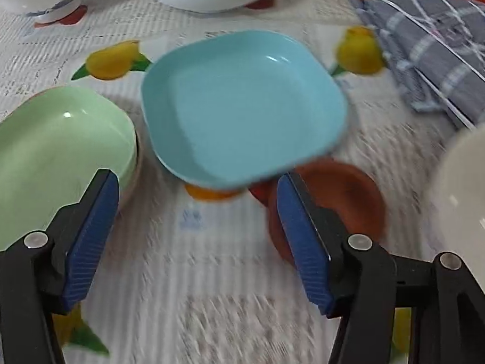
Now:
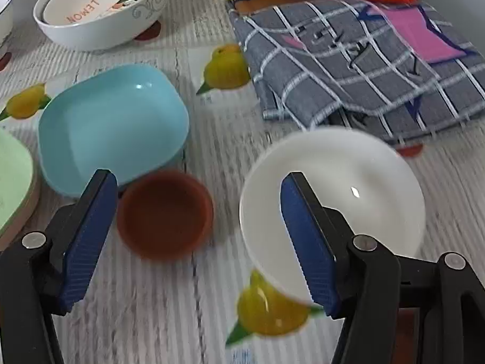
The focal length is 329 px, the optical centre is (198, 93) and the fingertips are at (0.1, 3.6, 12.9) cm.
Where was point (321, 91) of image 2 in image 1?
out of view
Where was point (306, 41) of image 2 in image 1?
[444, 35]
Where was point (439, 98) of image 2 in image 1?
out of view
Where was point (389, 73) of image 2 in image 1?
out of view
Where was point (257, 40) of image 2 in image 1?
[406, 24]
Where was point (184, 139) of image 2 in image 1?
[340, 124]
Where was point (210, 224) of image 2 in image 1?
[384, 224]
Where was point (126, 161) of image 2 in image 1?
[259, 143]
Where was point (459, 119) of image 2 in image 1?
out of view
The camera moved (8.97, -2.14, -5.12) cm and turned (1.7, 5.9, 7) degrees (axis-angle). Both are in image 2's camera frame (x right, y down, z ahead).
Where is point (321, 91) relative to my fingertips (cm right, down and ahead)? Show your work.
Match in image 1: out of view, so can't triangulate
Depth by eye ~ 23.6 cm
Right of the camera ~ 9.3 cm
Down from the camera ~ -0.2 cm
From the fingertips = (right, down, depth) - fingertips = (9.3, -0.2, 23.6) - (0.1, 3.6, 12.9) = (9.2, -3.8, 10.7) cm
Would closing now pinch that exact spot? no
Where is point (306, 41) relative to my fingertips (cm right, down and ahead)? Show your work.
Match in image 1: (444, 35)
Lens distortion: too large to triangulate
Depth by eye ~ 32.2 cm
Right of the camera ~ 11.1 cm
Down from the camera ~ -5.3 cm
From the fingertips = (right, down, depth) - fingertips = (11.1, -5.3, 32.2) - (0.1, 3.6, 12.9) = (11.0, -8.9, 19.3) cm
Would closing now pinch that exact spot? no
